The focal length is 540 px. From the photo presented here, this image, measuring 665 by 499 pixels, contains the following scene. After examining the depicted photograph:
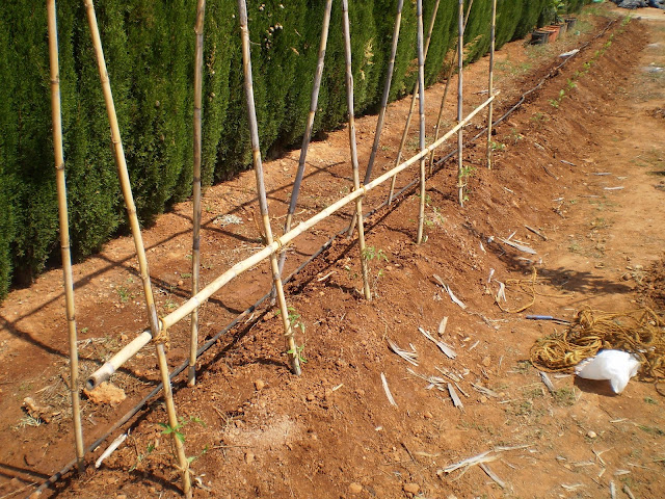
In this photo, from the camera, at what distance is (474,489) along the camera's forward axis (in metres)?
3.06

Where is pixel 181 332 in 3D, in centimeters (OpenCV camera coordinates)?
(-114, 62, 402)

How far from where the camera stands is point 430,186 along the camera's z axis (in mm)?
6297

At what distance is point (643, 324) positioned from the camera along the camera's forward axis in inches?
168

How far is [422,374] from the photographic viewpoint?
3816 millimetres

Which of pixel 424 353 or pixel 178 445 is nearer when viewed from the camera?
pixel 178 445

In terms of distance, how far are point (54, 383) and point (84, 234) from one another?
159 centimetres

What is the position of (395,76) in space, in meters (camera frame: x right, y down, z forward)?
(1.16, -3.18, 9.86)

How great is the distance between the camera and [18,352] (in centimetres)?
368

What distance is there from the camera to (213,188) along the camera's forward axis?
6.43 meters

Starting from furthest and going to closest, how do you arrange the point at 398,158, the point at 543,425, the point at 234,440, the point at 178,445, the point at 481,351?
1. the point at 398,158
2. the point at 481,351
3. the point at 543,425
4. the point at 234,440
5. the point at 178,445

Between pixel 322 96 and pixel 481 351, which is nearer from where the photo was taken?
pixel 481 351

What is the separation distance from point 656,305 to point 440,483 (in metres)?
2.98

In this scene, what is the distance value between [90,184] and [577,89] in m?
10.1

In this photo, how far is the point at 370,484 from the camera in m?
2.95

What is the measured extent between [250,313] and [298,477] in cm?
149

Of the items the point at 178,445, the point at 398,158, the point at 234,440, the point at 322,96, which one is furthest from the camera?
the point at 322,96

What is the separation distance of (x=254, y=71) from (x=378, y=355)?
158 inches

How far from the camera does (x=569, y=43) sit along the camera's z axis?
701 inches

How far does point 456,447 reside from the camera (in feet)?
10.9

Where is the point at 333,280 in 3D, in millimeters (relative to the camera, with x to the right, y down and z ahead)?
(4, 251, 4383)

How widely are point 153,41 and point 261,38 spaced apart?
1.84 meters

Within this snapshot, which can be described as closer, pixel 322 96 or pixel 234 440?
pixel 234 440
